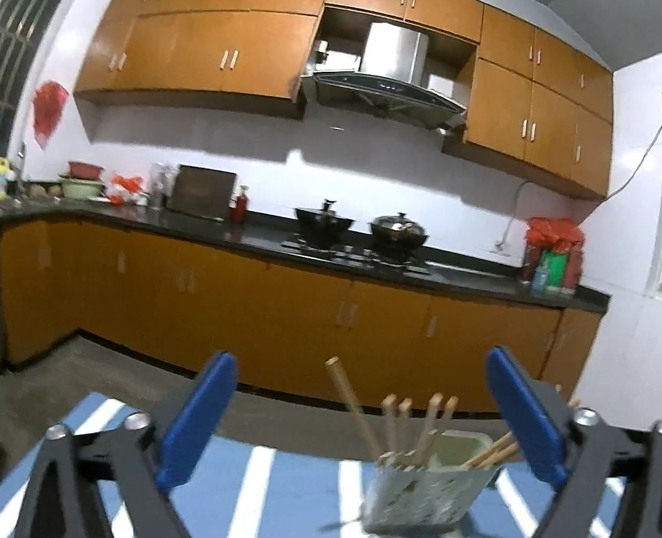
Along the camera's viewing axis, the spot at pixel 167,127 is 1.91 m out.
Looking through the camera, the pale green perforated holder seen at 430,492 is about 0.30 m away.
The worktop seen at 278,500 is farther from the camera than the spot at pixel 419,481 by 0.06 m.
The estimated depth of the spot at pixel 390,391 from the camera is 1.59 m.
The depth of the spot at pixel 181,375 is 1.60 m.
